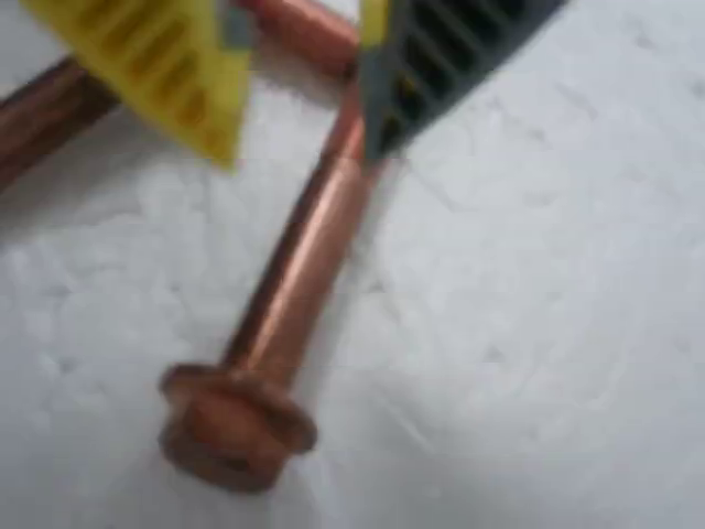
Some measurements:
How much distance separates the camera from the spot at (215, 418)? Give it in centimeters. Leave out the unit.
12.7
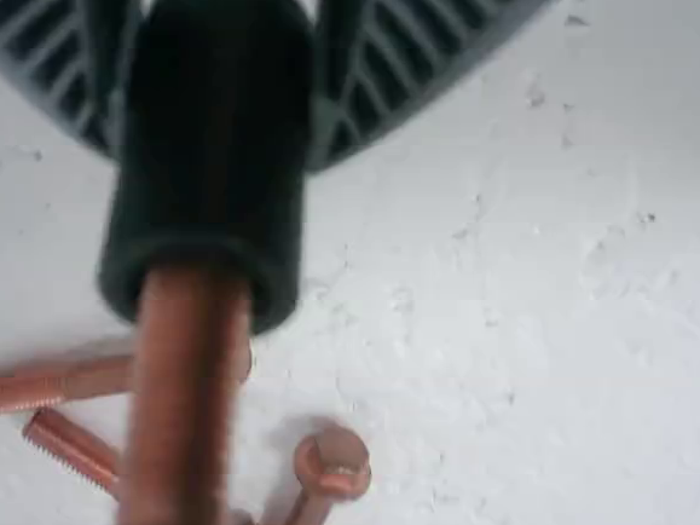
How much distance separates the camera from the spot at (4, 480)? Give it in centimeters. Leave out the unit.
21.4
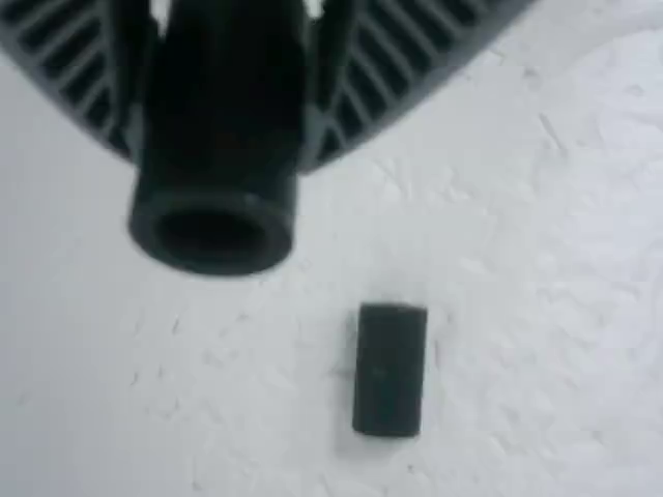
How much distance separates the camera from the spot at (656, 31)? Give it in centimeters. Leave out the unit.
26.1
